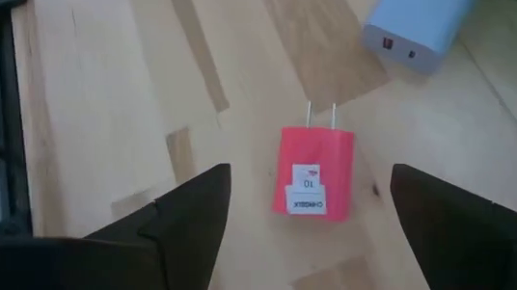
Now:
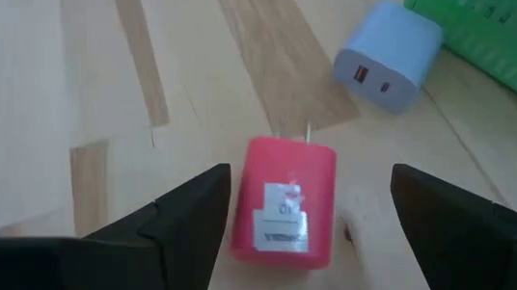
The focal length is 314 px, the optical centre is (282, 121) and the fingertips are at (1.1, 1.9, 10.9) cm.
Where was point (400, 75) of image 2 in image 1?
[422, 46]
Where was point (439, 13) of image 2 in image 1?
out of view
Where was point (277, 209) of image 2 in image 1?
[302, 184]
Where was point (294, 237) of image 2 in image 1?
[316, 204]
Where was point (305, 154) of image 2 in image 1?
[325, 138]
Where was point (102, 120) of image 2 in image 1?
[182, 111]
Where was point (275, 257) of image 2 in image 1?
[304, 217]
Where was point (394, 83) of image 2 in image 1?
[418, 51]
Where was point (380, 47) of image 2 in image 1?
[400, 19]
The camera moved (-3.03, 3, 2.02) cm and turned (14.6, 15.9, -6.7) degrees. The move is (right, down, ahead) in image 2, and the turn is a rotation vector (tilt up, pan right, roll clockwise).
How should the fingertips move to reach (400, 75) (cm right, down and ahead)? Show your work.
Match in image 1: (422, 46)
Lens distortion: small
With the camera's turn undone = (422, 46) rotated by (-14.6, -15.9, 6.7) degrees = (327, 141)
Shift in x = 327 − 400 = -73 px
Pixels from centre = 327 − 282 = 45 px
Depth = (focal length × move right − pixels from centre × move ahead) ÷ shift = (314 × (-3.03) − 45 × 2.02) ÷ (-73) = (-951.42 − 90.9) ÷ (-73) = -1042.32 ÷ (-73) = 14.3 cm
Right of the camera = (x − centre x) × depth ÷ focal length = (400 − 282) × 14.3 ÷ 314 = 5.4 cm
Down from the camera = (y − centre y) × depth ÷ focal length = (75 − 121) × 14.3 ÷ 314 = -2.1 cm
From the fingertips = (right, down, depth) − fingertips = (5.4, -2.1, 14.3) − (1.1, 1.9, 10.9) = (4.3, -4.0, 3.4) cm
Between the fingers? no
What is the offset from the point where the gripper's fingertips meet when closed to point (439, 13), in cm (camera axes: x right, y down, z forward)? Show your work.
Match in image 1: out of view, so can't triangulate
Depth ≈ 17.4 cm
Right of the camera = (x − centre x) × depth ÷ focal length = (439 − 282) × 17.4 ÷ 314 = 8.7 cm
Down from the camera = (y − centre y) × depth ÷ focal length = (13 − 121) × 17.4 ÷ 314 = -6.0 cm
From the fingertips = (right, down, depth) − fingertips = (8.7, -6.0, 17.4) − (1.1, 1.9, 10.9) = (7.6, -7.9, 6.5) cm
Between the fingers? no
